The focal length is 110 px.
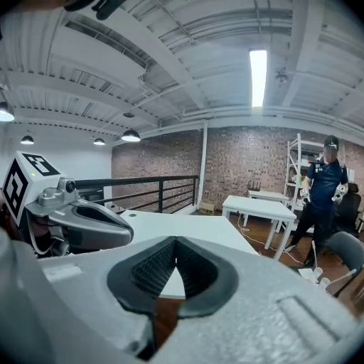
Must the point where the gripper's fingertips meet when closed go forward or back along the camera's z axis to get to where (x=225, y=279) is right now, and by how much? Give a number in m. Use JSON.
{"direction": "back", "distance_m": 0.049}

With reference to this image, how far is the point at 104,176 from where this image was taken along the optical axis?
183.57 inches

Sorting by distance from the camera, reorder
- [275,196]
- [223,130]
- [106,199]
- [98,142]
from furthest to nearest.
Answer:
1. [98,142]
2. [223,130]
3. [275,196]
4. [106,199]

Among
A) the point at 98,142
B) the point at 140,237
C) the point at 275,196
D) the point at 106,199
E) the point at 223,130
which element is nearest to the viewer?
the point at 140,237

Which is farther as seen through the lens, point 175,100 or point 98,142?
point 98,142

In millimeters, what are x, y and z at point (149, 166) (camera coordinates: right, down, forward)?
(-1180, -562, 3809)

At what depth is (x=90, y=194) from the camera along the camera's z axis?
13.943ft

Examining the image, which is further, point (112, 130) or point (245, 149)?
point (112, 130)

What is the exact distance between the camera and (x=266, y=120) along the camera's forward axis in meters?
2.008

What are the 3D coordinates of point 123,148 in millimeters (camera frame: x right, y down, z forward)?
(-2738, -1563, 4535)

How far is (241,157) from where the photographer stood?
242.7 centimetres

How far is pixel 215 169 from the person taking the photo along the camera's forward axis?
2.746 m

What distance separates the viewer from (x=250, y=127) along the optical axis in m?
2.242

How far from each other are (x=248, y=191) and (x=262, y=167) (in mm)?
667

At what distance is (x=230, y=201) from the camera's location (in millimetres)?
1239

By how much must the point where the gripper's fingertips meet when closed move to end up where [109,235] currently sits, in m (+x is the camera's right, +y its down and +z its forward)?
(-0.076, 0.011, 0.002)

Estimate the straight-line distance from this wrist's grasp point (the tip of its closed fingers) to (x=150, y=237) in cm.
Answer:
47.6

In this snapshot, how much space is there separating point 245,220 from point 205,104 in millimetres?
2765

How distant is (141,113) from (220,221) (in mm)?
3404

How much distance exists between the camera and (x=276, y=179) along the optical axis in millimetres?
2060

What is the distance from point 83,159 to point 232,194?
5.771m

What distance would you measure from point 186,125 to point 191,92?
3.797 feet

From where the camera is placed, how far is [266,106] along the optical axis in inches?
63.61

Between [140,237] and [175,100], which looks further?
[175,100]

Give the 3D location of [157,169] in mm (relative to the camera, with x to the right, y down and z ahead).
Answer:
(-817, -429, 3625)

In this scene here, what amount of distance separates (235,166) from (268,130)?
1228mm

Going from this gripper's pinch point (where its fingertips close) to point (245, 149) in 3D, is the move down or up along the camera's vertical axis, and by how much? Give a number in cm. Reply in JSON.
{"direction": "up", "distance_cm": 83.8}
